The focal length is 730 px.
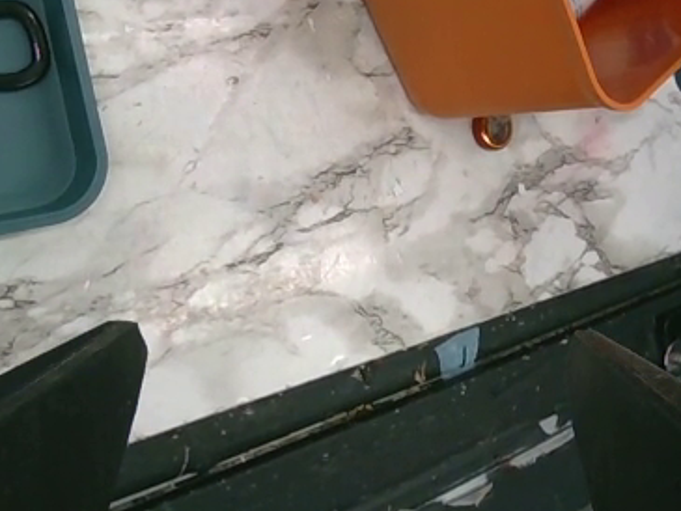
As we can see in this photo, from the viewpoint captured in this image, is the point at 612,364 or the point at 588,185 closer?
the point at 612,364

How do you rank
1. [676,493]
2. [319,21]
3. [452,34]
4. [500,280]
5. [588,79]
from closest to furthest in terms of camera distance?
[676,493], [588,79], [452,34], [319,21], [500,280]

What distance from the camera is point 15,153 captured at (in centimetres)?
28.6

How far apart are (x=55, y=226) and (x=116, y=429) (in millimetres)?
181

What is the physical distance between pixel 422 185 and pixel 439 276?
0.053 metres

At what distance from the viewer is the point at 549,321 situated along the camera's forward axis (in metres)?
0.474

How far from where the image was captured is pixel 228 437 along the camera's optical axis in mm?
357

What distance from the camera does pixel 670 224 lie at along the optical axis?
1.714 ft

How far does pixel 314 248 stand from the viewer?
363mm

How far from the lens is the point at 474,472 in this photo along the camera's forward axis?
43.3 centimetres

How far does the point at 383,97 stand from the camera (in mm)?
378

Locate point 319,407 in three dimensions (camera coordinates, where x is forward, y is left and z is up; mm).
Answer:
(387, 10, -80)

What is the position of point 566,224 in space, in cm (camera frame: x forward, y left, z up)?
(46.1, -14.5, 2.0)

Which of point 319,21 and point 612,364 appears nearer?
point 612,364

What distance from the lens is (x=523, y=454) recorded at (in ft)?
1.491

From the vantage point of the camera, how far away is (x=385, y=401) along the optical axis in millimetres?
409

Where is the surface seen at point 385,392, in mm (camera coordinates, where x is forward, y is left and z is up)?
(411, -26, -77)

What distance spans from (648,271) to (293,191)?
298 millimetres

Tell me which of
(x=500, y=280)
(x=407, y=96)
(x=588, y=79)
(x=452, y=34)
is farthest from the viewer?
(x=500, y=280)

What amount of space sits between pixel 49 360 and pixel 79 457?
0.054 feet

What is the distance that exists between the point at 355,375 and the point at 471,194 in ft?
0.398

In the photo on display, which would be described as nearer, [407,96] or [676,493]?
[676,493]

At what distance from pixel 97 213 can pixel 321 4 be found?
146 millimetres
